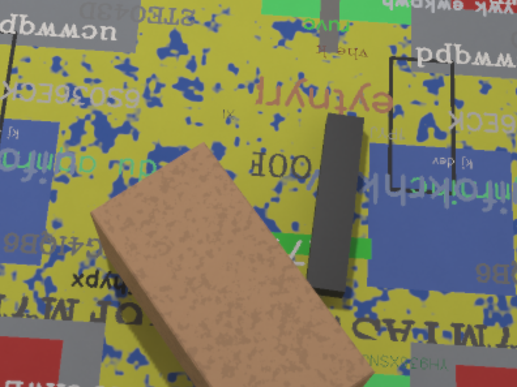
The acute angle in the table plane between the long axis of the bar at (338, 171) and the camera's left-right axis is 82 deg.
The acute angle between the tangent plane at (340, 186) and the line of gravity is 90 deg.
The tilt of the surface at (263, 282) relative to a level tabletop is 0 deg.
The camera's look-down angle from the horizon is 69 deg.
